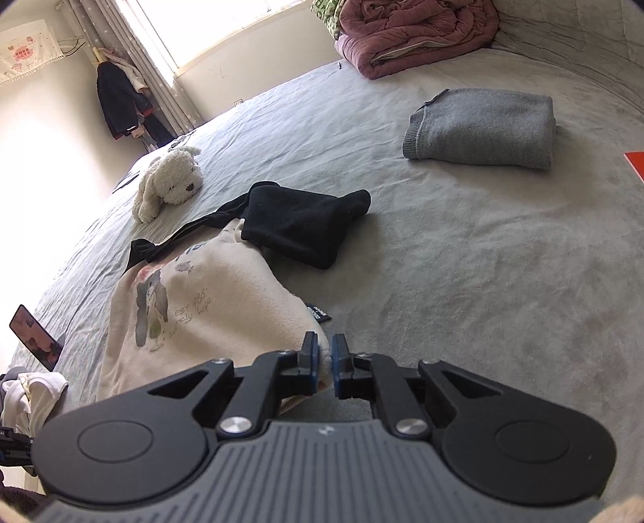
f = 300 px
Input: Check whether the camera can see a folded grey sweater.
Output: Yes.
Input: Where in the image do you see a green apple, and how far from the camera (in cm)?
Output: No green apple in view.
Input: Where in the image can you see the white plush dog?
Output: (169, 181)
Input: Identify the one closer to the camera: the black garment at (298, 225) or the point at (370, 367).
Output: The point at (370, 367).
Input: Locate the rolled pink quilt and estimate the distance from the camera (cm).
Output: (414, 31), 64.2 centimeters
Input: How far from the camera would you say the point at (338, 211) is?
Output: ~30.1 centimeters.
